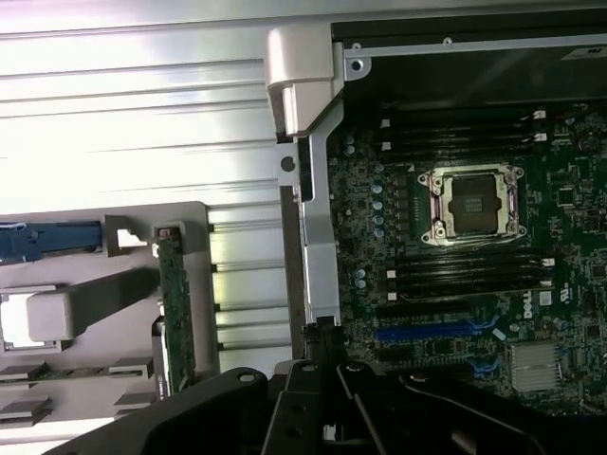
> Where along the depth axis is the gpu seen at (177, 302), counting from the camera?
31.3 cm
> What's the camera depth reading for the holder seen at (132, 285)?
32.9 cm
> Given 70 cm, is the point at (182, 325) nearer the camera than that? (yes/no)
yes
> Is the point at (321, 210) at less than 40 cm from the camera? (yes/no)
yes
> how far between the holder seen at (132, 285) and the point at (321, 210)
20.6 cm
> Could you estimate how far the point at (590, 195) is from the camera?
35.5 cm
